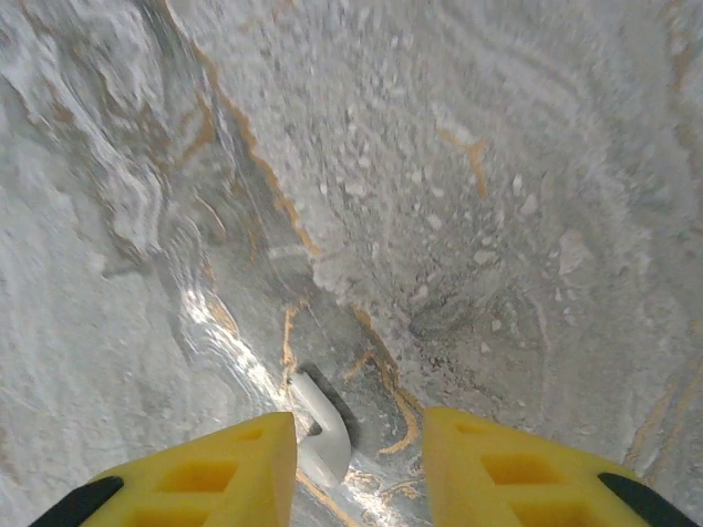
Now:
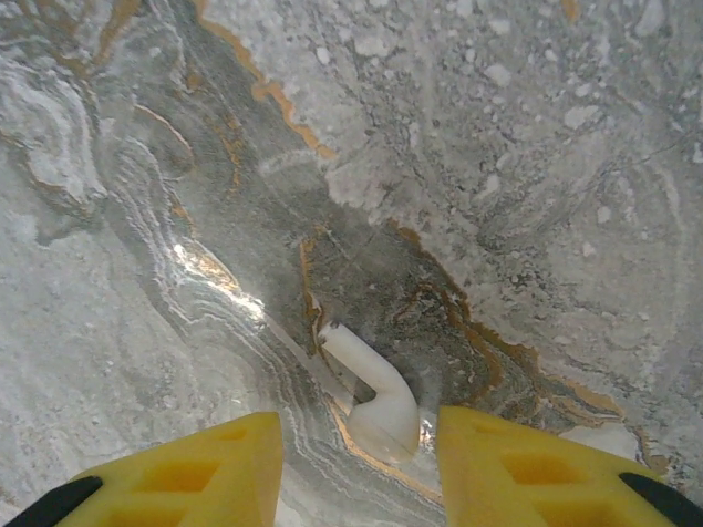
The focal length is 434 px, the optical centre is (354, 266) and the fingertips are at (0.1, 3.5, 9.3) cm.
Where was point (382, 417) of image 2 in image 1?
[325, 450]
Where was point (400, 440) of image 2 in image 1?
[335, 472]
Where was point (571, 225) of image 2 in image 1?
[474, 328]
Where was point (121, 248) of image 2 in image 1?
[160, 289]
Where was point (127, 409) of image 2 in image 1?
[133, 413]
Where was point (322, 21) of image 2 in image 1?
[327, 169]
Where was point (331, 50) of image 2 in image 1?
[329, 187]
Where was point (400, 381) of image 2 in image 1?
[341, 424]
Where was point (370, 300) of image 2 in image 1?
[329, 358]
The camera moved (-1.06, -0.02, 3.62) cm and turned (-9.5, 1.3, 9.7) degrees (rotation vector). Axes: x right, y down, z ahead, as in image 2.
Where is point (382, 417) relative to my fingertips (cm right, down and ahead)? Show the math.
In image 1: (325, 450)
Lens distortion: small
Corrected for the turn = (325, 450) rotated by (9.5, -1.3, -9.7) degrees = (341, 373)
Parallax in y = 373 - 417 = -44 px
Pixels from centre = 373 - 266 = 107 px
Depth = (focal length · move down - pixels from centre · move ahead) / parallax = (434 · (-0.02) - 107 · 3.62) / (-44) = (-8.68 - 387.34) / (-44) = -396.02 / (-44) = 9.0 cm
Right of the camera = (x - centre x) · depth / focal length = (382 - 354) · 9.0 / 434 = 0.6 cm
Down from the camera = (y - centre y) · depth / focal length = (417 - 266) · 9.0 / 434 = 3.1 cm
From the fingertips = (right, down, depth) - fingertips = (0.6, 3.1, 9.0) - (0.1, 3.5, 9.3) = (0.5, -0.4, -0.3) cm
Would closing now pinch that exact spot? yes
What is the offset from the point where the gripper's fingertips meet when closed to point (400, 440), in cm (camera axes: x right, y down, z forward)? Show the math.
In image 1: (335, 472)
Lens distortion: small
Corrected for the turn = (335, 472) rotated by (9.5, -1.3, -9.7) degrees = (354, 391)
Parallax in y = 391 - 440 = -49 px
Pixels from centre = 391 - 266 = 125 px
Depth = (focal length · move down - pixels from centre · move ahead) / parallax = (434 · (-0.02) - 125 · 3.62) / (-49) = (-8.68 - 452.5) / (-49) = -461.18 / (-49) = 9.4 cm
Right of the camera = (x - centre x) · depth / focal length = (400 - 354) · 9.4 / 434 = 1.0 cm
Down from the camera = (y - centre y) · depth / focal length = (440 - 266) · 9.4 / 434 = 3.8 cm
From the fingertips = (right, down, depth) - fingertips = (1.0, 3.8, 9.4) - (0.1, 3.5, 9.3) = (0.9, 0.3, 0.1) cm
Would closing now pinch that exact spot? yes
